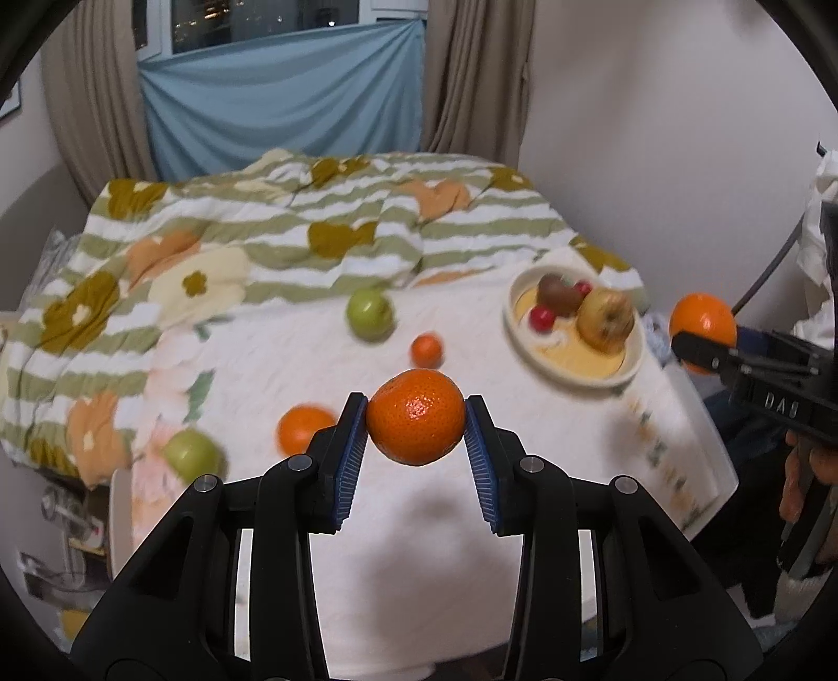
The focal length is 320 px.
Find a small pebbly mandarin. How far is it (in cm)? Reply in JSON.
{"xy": [416, 416], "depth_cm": 9.9}
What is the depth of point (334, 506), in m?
0.07
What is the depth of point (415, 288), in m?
0.44
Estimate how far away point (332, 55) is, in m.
1.00
